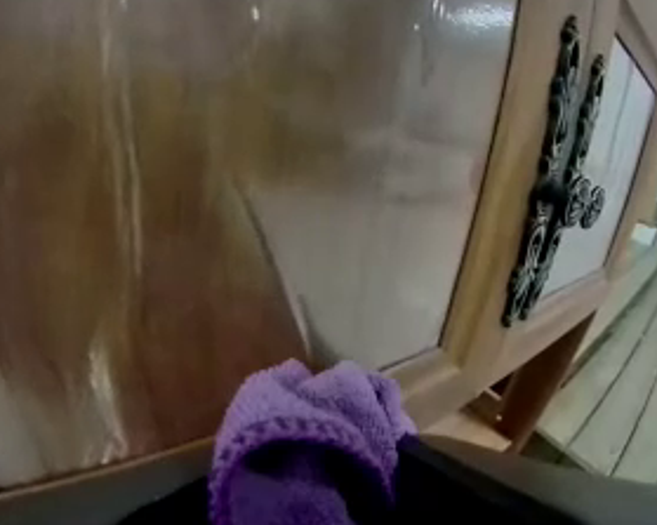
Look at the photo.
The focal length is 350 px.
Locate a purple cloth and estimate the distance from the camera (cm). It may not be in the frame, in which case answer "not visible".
312,500, 7.4 centimeters
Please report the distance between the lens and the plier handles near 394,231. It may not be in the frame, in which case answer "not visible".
not visible
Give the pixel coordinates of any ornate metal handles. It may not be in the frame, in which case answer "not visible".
552,173
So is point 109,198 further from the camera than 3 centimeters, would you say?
yep
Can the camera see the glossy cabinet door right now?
yep
